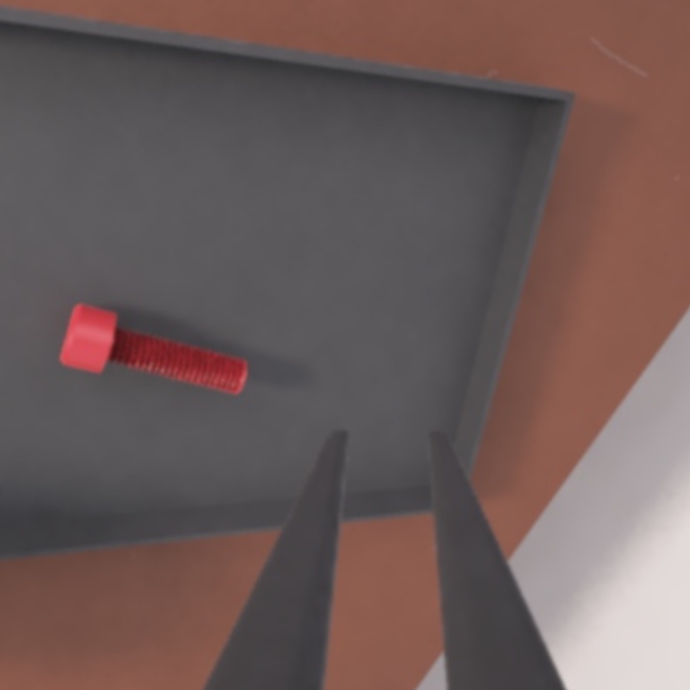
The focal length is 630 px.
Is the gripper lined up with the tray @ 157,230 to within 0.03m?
No.

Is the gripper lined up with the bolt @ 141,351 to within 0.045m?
No.

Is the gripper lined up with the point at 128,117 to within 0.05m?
No.

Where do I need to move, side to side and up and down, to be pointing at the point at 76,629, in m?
0.129 left / 0.160 down

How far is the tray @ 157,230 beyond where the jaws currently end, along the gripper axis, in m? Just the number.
0.097

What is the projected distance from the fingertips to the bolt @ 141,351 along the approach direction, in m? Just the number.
0.082

